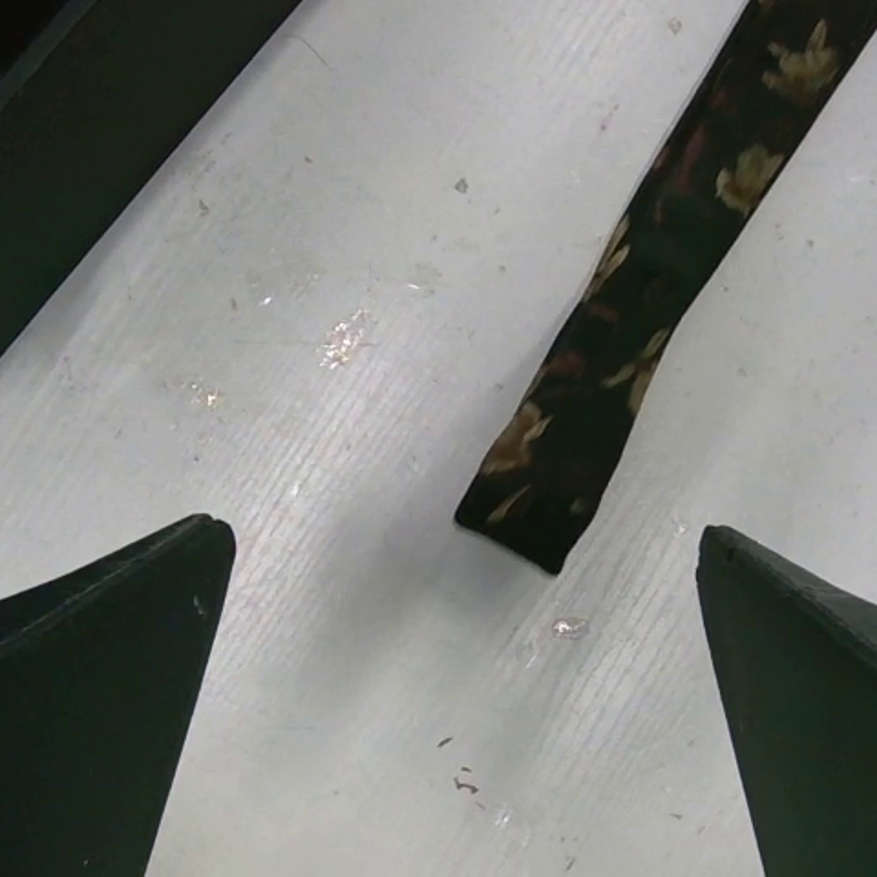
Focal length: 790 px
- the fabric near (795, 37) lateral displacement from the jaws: 11 cm to the right
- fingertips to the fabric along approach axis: 20 cm
